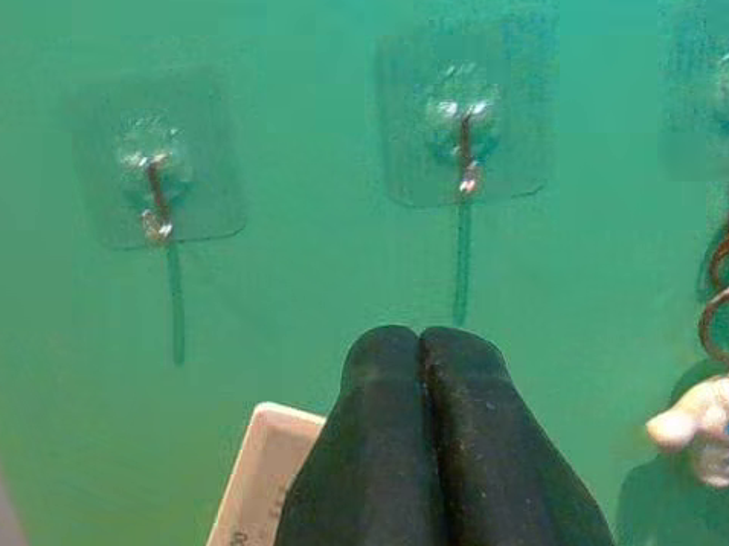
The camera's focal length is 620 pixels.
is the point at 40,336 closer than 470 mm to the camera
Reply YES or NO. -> YES.
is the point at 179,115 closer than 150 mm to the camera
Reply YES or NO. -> NO.
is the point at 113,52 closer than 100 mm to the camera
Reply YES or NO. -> NO.
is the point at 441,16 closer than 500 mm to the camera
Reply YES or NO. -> YES.
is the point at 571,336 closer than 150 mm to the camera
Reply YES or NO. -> NO.
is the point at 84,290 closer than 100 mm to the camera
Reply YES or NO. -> NO.
